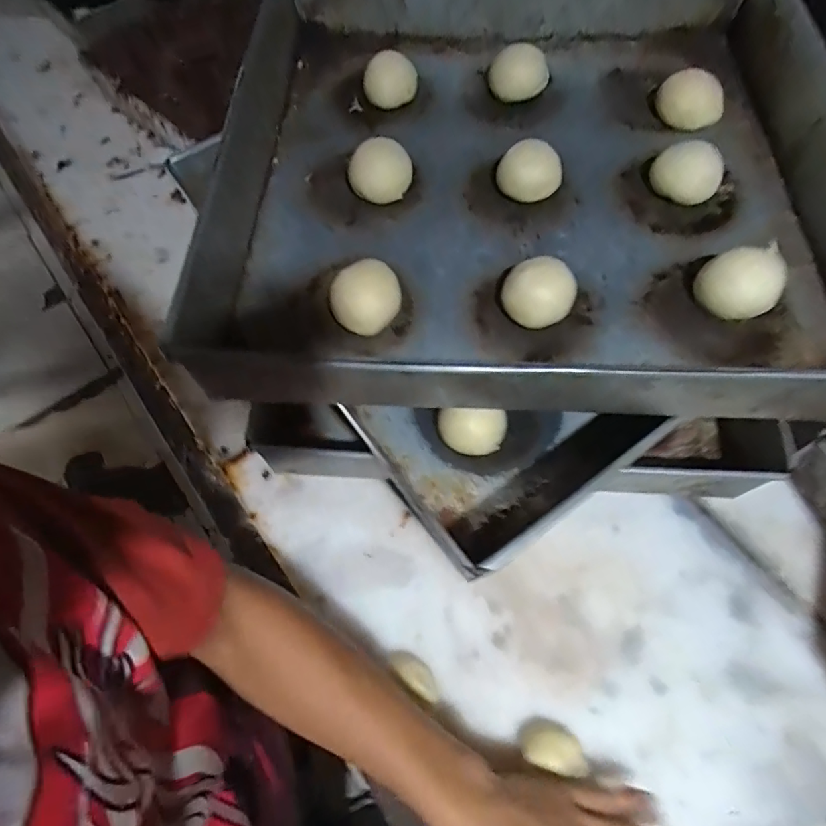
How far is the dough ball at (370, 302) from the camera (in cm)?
32.1
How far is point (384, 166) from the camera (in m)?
0.357
